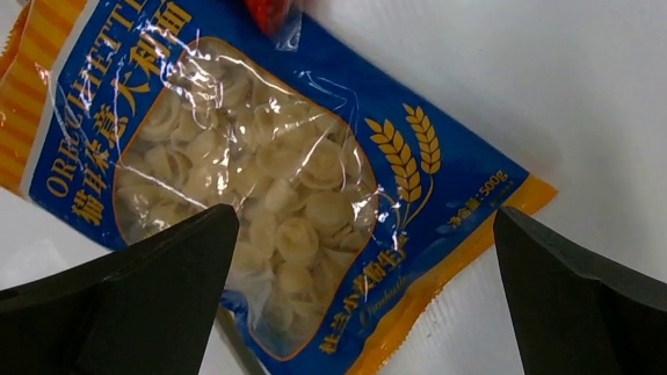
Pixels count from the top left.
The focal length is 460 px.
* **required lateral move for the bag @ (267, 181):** Left
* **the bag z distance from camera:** 21.2 centimeters
